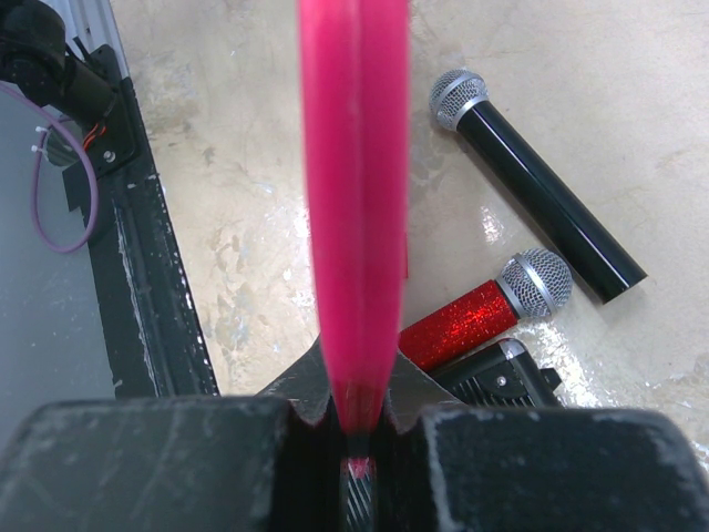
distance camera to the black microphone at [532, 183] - 33.4 centimetres.
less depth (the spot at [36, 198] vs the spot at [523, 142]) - The spot at [523, 142].
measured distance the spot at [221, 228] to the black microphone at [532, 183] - 30.7 centimetres.
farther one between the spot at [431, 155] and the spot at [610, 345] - The spot at [431, 155].
